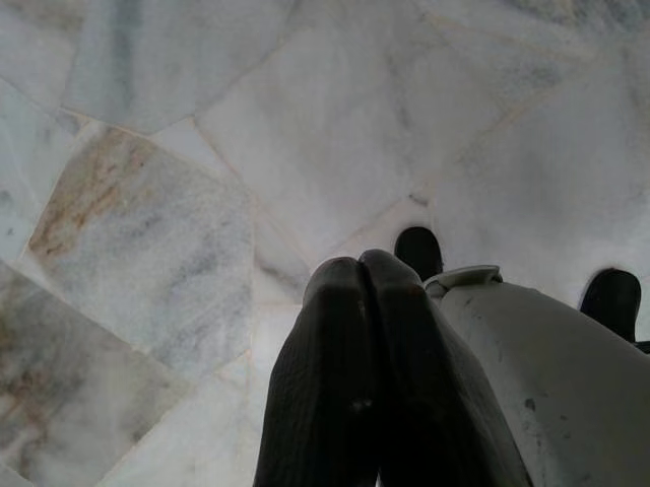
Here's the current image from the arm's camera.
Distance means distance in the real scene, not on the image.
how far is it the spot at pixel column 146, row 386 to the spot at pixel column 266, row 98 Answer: 52.5 cm
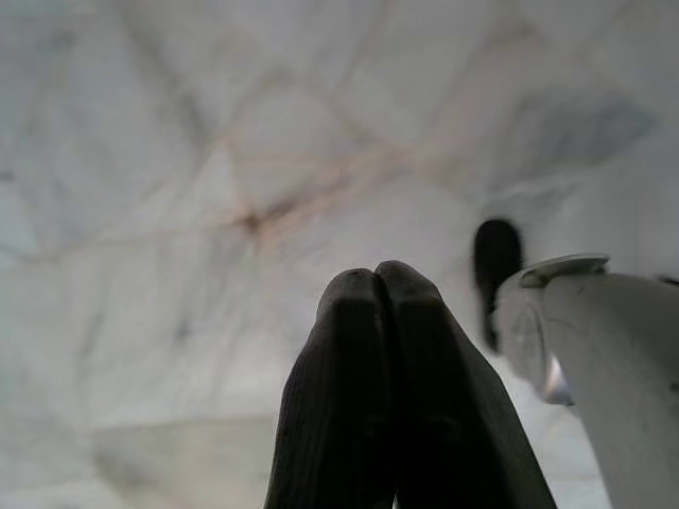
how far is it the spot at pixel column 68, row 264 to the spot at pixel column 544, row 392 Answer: 83.5 cm
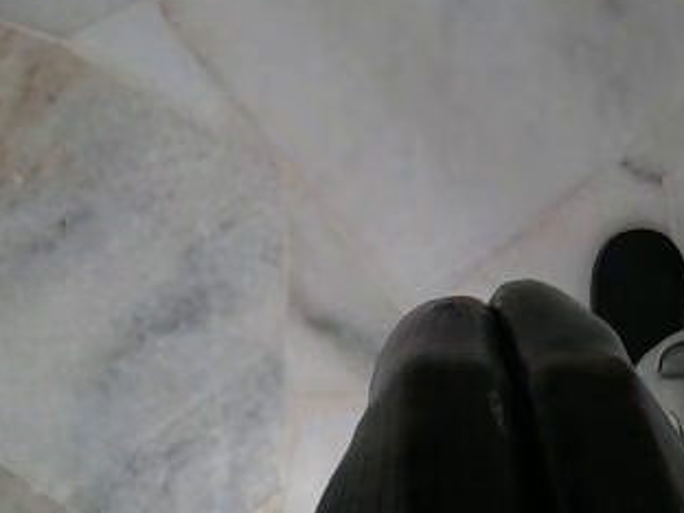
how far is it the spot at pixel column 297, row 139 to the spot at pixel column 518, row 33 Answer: 18.1 cm
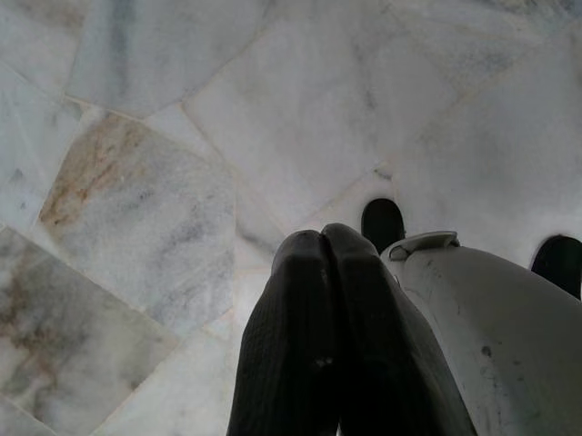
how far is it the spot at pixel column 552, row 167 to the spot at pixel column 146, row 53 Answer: 73.7 cm
